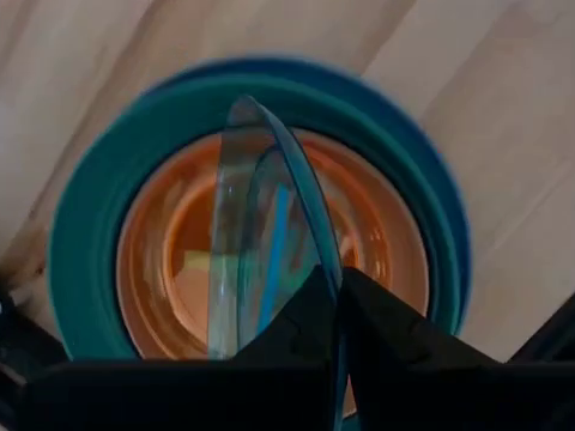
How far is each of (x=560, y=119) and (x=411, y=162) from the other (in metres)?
0.111

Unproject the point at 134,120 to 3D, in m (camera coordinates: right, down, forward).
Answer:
(-0.084, -0.053, 0.218)

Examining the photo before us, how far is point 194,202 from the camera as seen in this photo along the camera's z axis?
0.227m

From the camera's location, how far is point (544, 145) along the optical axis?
0.235 meters

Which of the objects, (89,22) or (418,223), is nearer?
(418,223)

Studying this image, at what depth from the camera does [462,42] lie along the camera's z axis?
23.1 cm

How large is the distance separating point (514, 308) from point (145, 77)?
0.943 ft

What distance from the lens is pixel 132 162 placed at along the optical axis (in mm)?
222

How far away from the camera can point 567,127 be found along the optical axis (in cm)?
23.2

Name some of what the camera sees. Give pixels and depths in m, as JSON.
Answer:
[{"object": "orange plate", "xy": [159, 259], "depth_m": 0.229}]

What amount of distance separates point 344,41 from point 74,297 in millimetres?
223

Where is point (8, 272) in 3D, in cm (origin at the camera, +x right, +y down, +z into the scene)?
(-19.6, 4.0, 28.1)

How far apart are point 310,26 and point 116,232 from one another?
0.169m

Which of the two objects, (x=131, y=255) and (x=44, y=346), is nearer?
(x=131, y=255)

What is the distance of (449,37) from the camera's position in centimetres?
23.1

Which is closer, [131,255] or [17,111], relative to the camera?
[131,255]

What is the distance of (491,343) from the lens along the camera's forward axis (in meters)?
0.259

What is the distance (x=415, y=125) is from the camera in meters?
0.234
